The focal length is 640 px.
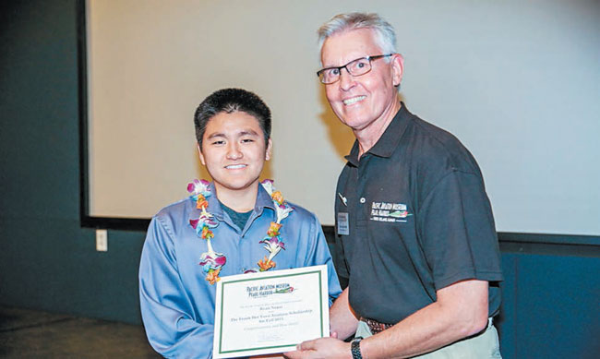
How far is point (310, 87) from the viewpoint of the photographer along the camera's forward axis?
416 cm

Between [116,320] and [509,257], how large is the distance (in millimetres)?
3129

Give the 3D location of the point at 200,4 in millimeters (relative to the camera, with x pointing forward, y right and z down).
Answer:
(4645, -719, -1271)

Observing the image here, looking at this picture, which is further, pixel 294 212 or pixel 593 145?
pixel 593 145

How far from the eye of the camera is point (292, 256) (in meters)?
2.24

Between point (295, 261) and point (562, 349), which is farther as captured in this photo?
point (562, 349)

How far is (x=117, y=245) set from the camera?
4.99 metres

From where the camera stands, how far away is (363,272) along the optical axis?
1919 millimetres

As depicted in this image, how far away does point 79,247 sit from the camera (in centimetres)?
523

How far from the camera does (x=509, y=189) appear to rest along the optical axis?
3.46 m

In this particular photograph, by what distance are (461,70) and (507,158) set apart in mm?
553

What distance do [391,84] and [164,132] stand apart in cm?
317

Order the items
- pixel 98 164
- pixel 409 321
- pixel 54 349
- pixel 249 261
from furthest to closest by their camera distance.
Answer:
pixel 98 164
pixel 54 349
pixel 249 261
pixel 409 321

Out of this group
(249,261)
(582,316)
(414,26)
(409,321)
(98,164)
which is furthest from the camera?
(98,164)

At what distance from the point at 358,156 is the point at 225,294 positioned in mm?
616

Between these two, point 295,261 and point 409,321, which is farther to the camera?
point 295,261

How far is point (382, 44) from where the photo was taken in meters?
1.91

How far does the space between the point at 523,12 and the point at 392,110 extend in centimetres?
180

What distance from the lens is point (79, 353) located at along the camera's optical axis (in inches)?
169

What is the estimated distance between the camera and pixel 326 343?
189cm

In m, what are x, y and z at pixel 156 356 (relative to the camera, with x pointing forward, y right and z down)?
(4.19, -0.94, 1.16)

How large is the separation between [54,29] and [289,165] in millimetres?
2487

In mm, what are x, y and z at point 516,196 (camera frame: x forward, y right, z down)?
(3447, 1164, 89)
